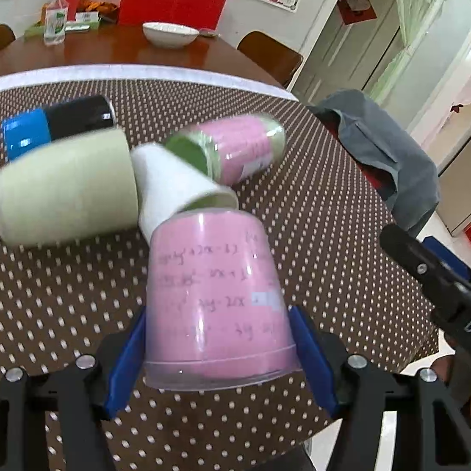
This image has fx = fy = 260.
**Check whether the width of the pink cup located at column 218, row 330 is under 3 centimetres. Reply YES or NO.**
NO

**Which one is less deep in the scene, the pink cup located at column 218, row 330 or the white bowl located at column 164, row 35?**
pink cup

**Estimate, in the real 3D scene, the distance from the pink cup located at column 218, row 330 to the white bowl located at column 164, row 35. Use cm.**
74.2

